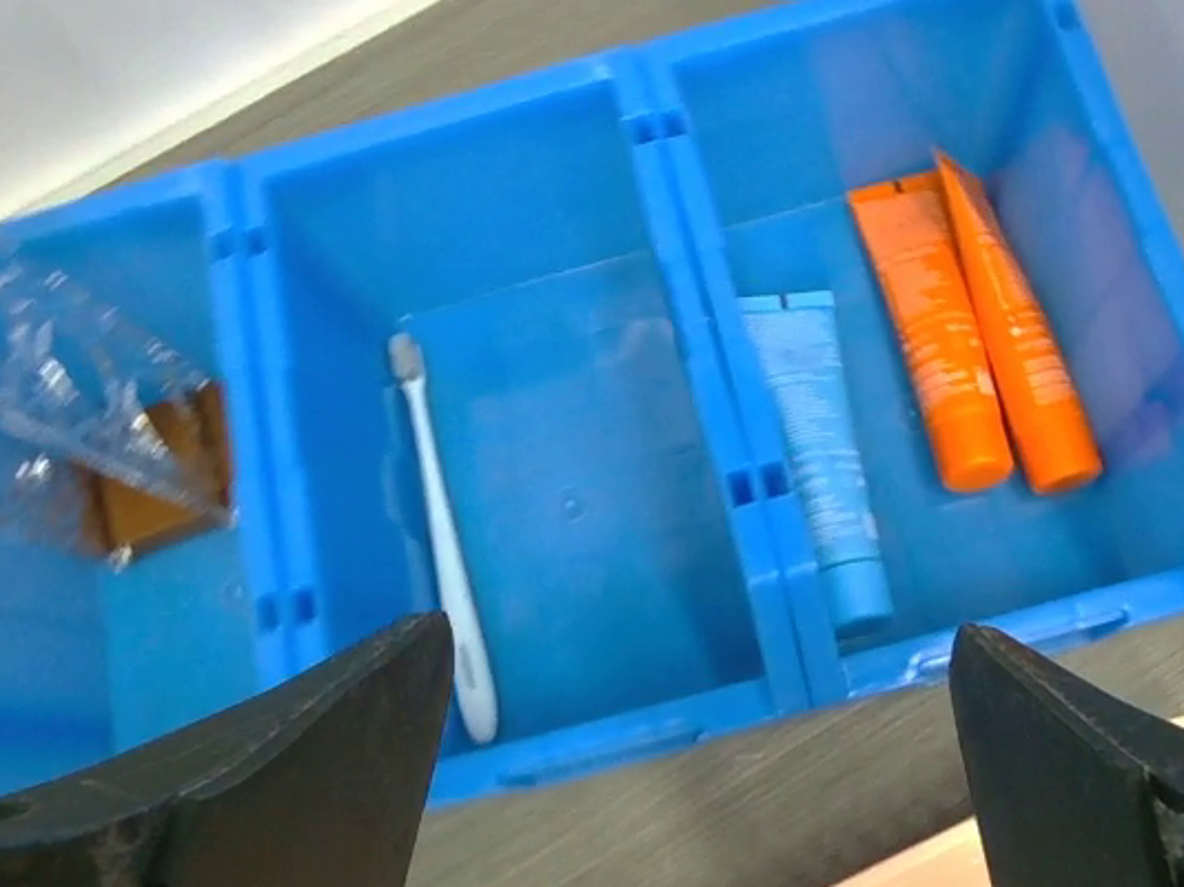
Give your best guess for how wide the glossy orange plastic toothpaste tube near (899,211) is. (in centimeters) 3.0 centimeters.
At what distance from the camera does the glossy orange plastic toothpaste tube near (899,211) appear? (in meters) 0.425 meters.
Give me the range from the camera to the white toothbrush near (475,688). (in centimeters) 38.9 centimeters.
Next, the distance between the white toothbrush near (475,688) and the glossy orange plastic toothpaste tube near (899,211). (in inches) 10.8 inches.
